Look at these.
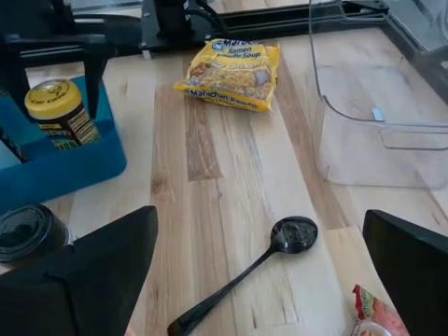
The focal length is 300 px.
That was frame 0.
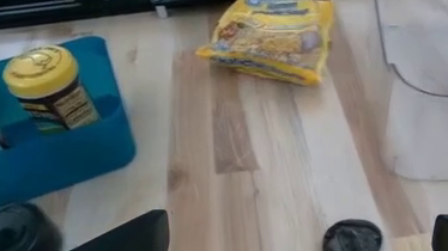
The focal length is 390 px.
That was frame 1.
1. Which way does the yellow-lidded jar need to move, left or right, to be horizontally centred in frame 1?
Right
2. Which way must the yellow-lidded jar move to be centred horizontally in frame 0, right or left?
Right
